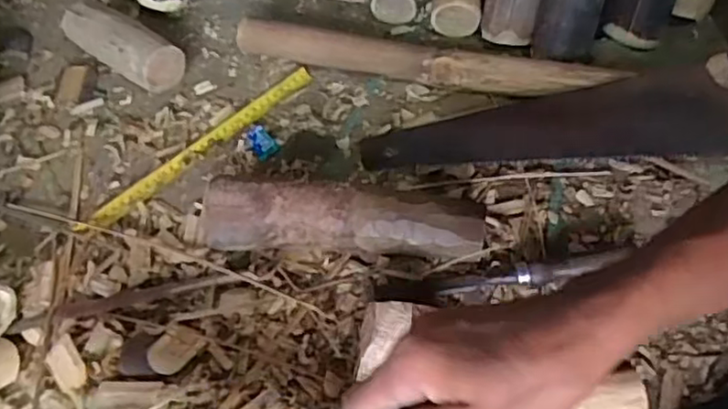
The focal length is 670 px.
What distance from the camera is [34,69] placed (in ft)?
2.69

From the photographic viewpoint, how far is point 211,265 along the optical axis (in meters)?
0.63

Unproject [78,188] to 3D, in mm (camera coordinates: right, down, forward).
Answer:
(-295, -18, 718)

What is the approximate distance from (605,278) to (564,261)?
9.18 inches

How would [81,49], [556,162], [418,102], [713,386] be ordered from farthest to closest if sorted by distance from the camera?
1. [81,49]
2. [418,102]
3. [556,162]
4. [713,386]

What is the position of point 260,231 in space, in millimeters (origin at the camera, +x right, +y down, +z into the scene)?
(-89, 23, 598)

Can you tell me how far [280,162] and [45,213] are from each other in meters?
0.24

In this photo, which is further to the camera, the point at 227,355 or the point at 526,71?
the point at 526,71

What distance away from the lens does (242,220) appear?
0.60 metres

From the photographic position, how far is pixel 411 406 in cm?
34.8

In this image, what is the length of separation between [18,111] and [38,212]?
151mm

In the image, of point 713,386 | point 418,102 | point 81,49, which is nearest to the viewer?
point 713,386

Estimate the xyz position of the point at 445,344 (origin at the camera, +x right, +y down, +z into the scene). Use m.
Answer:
(0.041, 0.069, 0.335)

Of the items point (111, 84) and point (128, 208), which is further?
point (111, 84)

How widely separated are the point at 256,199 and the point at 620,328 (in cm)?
35.6

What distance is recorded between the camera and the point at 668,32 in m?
0.74

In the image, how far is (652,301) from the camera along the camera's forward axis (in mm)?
329

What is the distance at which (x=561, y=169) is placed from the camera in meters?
0.65

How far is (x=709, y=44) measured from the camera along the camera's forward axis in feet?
2.45

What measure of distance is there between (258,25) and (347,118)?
5.92 inches

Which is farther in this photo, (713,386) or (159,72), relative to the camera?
(159,72)

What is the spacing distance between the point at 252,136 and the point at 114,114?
171mm

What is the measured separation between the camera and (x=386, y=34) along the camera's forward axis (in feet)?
2.60
